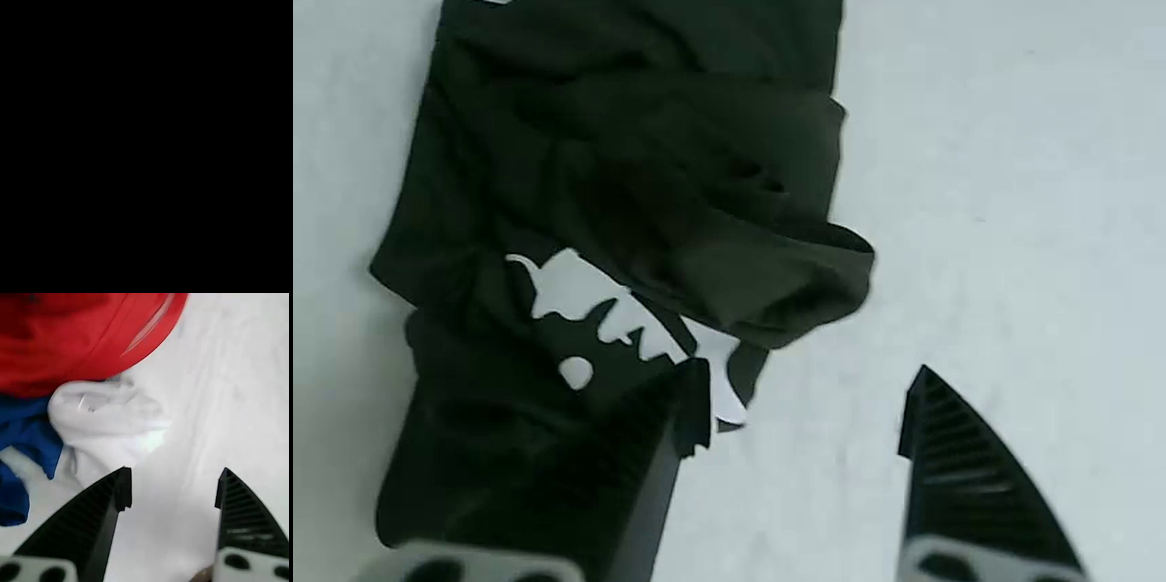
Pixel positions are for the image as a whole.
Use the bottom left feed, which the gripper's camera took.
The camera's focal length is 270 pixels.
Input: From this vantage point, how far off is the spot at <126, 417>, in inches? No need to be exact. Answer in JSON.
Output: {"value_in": 8}
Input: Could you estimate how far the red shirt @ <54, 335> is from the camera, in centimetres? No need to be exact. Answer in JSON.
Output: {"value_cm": 15}
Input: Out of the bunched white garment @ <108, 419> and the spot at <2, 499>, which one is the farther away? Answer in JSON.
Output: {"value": "spot at <2, 499>"}
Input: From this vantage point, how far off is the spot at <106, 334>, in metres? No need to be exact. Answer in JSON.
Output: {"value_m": 0.16}
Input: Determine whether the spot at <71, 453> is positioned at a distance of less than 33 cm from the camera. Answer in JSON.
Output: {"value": true}
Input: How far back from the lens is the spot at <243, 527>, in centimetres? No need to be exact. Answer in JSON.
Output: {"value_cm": 9}
